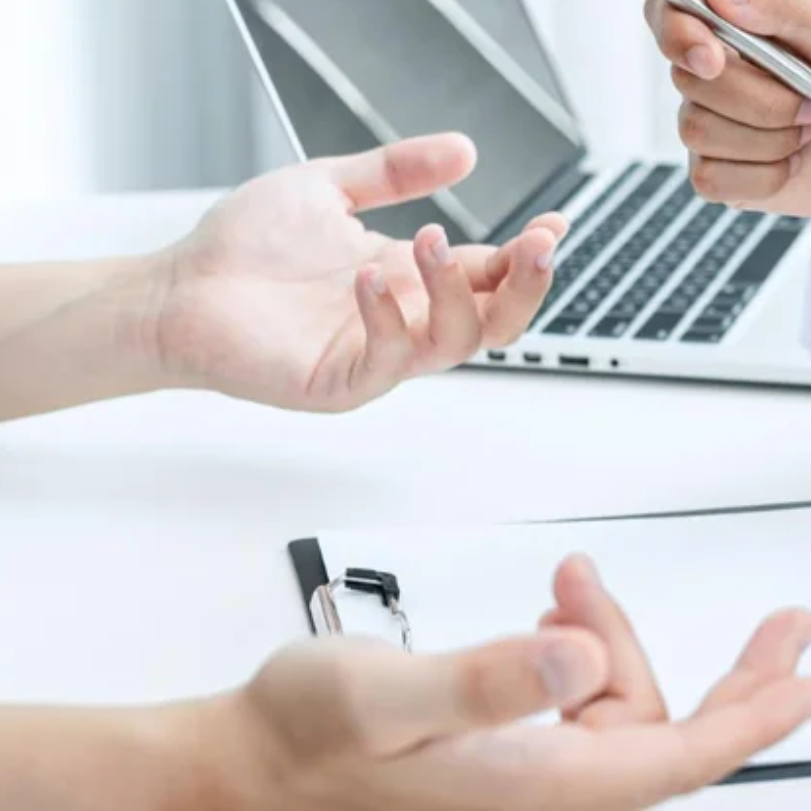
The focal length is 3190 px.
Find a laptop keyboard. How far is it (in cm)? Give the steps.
Position in the image: (663, 263)
Opposite edges: (545, 294), (804, 232)
Size in pixels = √((804 - 545)² + (294 - 232)²) = 266 px
Actual size ≈ 11.5 cm
Distance from the camera = focal length · actual size / size in pixels = 3190 · 11.5 / 266 = 137.9 cm
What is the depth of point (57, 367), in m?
1.148
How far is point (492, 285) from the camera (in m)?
1.110
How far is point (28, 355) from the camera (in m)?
1.150
